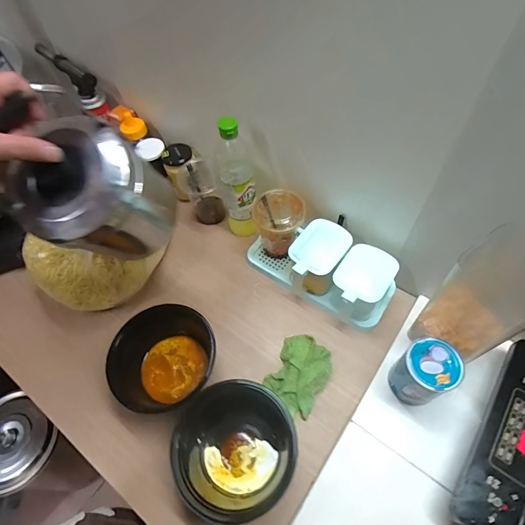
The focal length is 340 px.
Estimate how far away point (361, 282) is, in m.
0.556
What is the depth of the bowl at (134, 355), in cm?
57.3
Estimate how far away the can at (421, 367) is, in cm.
50.5
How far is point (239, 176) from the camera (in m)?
0.601
